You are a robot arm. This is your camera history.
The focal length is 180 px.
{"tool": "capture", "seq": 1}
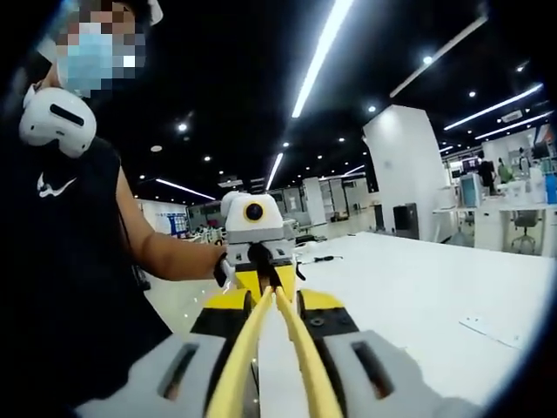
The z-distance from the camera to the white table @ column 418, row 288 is 1.8 feet.
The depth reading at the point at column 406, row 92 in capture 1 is 6.6 feet.
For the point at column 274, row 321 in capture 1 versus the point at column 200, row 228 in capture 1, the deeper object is the point at column 200, row 228 in capture 1.
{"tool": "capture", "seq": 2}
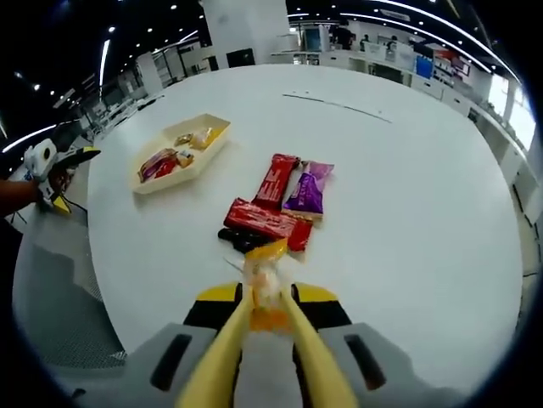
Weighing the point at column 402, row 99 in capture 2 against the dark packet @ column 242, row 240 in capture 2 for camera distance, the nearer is the dark packet @ column 242, row 240 in capture 2.
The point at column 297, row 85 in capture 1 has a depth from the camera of 6.9 feet.
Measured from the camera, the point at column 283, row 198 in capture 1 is 18.0 feet away.
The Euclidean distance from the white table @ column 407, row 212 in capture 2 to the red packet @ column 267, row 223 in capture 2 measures 0.5 feet.
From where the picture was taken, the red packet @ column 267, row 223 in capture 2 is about 0.5 feet away.
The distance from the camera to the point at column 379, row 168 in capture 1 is 10.1 feet.
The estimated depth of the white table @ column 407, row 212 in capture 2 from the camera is 0.5 feet.
